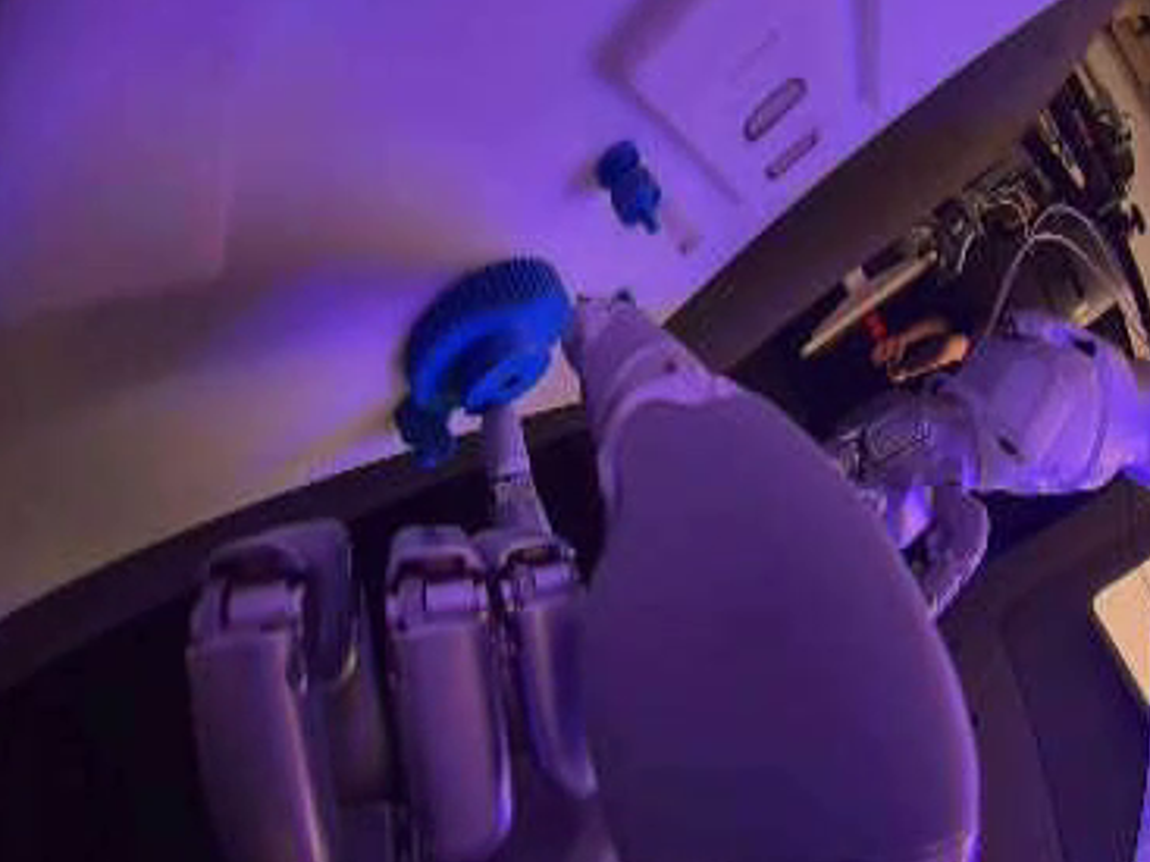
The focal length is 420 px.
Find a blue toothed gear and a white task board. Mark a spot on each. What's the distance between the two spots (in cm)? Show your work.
Blue toothed gear: at (487, 340), depth ≈ 12.8 cm
White task board: at (355, 83), depth ≈ 4.8 cm
Gap across the image ≈ 1.5 cm
Depth gap = 12.8 − 4.8 = 8.0 cm
Distance = √(gap across the image² + depth gap²) = √(1.5² + 8.0²) = 8.1 cm
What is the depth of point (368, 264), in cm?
8.6
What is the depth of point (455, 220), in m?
0.09
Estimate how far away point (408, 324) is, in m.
0.12
